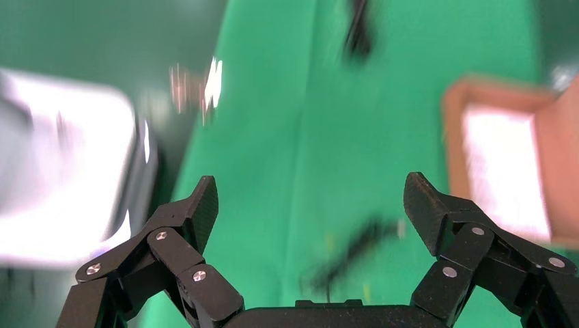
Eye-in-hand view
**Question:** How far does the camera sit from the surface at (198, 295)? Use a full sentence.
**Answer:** The surface at (198, 295) lies at roughly 7.5 centimeters from the camera.

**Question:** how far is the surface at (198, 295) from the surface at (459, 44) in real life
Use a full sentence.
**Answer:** The distance separating the surface at (459, 44) and the surface at (198, 295) is roughly 65.6 centimeters.

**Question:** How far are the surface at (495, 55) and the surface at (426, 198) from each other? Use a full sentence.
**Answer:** Going straight from the surface at (495, 55) to the surface at (426, 198) covers 60.3 centimeters.

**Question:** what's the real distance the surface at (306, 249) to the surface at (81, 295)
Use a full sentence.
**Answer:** The segment joining the surface at (306, 249) and the surface at (81, 295) has a length of 34.6 centimeters.

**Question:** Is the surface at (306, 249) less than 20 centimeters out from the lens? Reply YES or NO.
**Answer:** NO.

